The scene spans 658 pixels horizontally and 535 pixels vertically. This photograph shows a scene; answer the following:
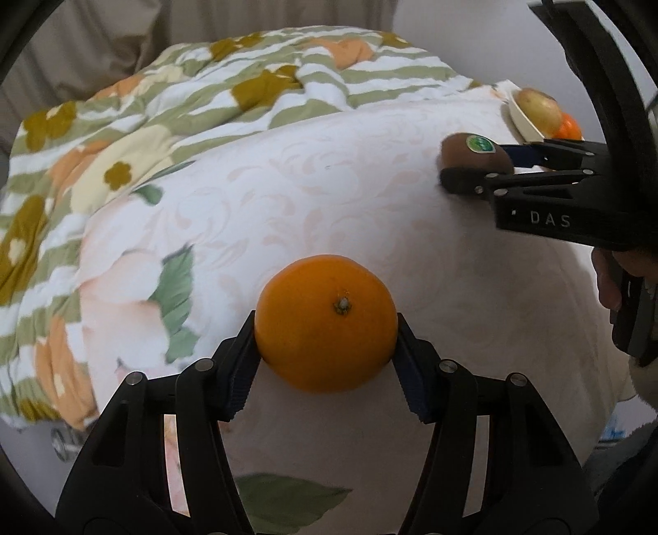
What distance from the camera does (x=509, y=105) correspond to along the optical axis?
22.2 centimetres

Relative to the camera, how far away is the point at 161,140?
1.345 ft

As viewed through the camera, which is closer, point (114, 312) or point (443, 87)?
point (114, 312)

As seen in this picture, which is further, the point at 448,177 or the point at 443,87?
the point at 443,87

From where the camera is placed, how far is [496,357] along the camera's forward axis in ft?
0.394

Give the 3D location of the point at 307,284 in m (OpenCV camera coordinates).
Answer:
(-0.007, 0.011, 0.086)

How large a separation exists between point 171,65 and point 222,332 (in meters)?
0.958

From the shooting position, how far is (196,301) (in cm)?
12.7

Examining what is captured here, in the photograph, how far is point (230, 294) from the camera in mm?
131

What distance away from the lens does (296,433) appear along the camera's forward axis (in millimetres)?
102

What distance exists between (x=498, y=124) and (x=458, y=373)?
0.997ft

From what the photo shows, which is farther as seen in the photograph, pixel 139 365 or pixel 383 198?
pixel 383 198

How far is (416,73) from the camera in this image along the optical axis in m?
0.610

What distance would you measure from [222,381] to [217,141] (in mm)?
477

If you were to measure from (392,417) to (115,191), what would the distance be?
1.841 ft

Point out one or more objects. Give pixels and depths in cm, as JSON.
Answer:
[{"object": "white patterned cloth", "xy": [287, 205], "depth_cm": 15.7}]

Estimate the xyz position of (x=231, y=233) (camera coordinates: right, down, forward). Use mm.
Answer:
(-58, -11, 146)

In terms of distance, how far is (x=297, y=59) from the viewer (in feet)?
1.855
